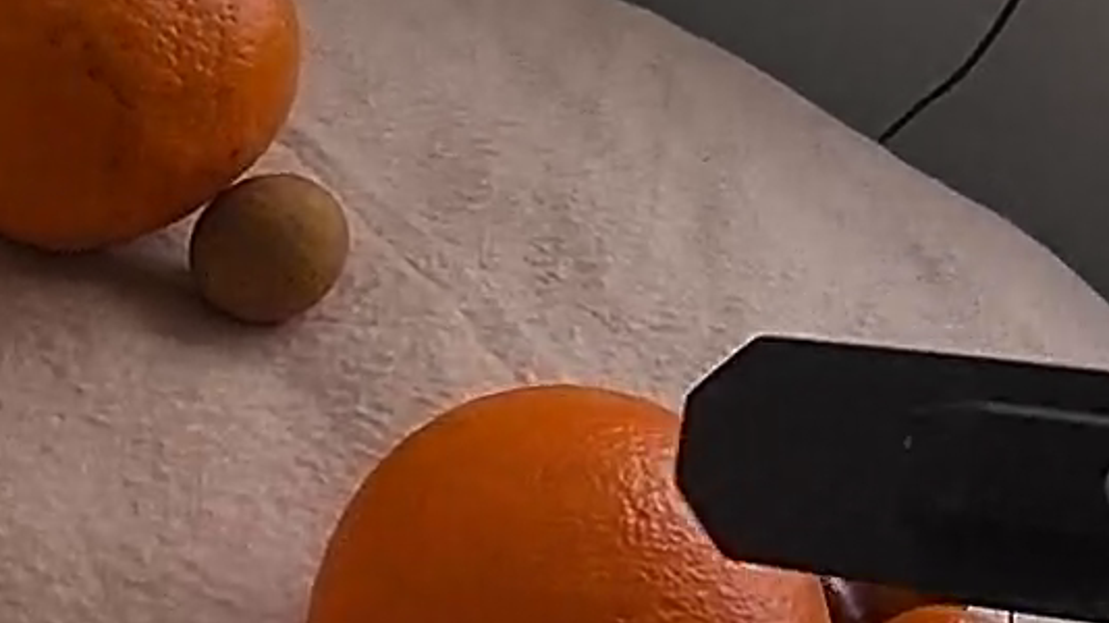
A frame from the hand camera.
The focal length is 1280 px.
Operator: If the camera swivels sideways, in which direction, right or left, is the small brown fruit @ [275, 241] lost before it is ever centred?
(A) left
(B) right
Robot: B
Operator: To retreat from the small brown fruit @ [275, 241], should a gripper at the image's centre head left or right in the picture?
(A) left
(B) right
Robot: B
